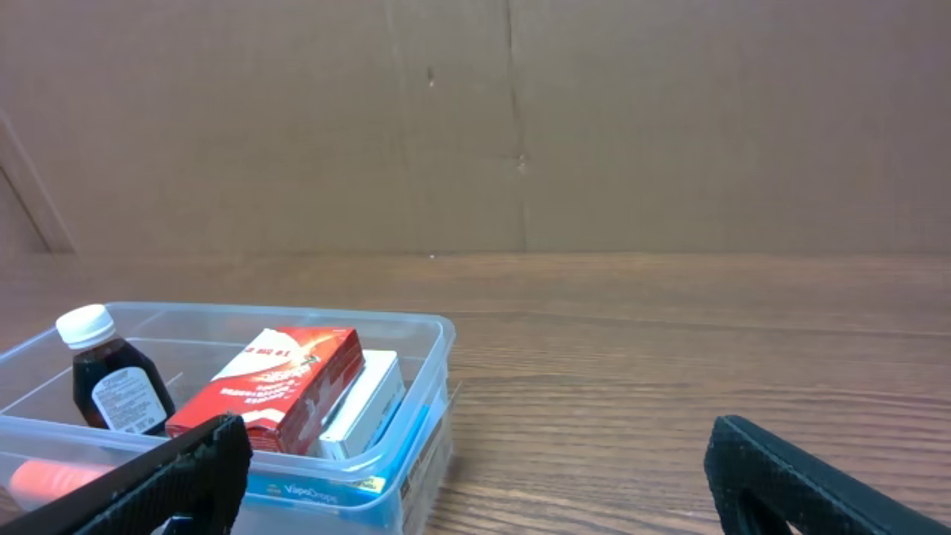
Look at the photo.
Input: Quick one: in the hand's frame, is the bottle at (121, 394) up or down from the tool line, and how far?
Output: The gripper's vertical error to the bottle at (121, 394), expressed in its own frame, is 165 mm down.
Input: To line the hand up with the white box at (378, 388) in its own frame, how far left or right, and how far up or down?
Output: The sideways and vertical offset from the gripper's axis to the white box at (378, 388) is 59 mm left and 123 mm down.
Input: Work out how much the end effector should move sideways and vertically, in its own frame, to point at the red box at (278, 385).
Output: To center the red box at (278, 385) on the tool axis, the gripper moves 106 mm left and 98 mm down.
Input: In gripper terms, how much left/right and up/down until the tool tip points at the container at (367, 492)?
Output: 47 mm left and 112 mm down to line up with the container at (367, 492).
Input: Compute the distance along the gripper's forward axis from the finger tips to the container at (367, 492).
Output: About 83 mm.
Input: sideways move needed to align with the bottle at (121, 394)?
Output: From here, 263 mm left.
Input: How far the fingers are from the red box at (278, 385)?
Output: The red box at (278, 385) is 201 mm away.
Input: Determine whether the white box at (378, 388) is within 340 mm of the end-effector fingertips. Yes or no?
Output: Yes.
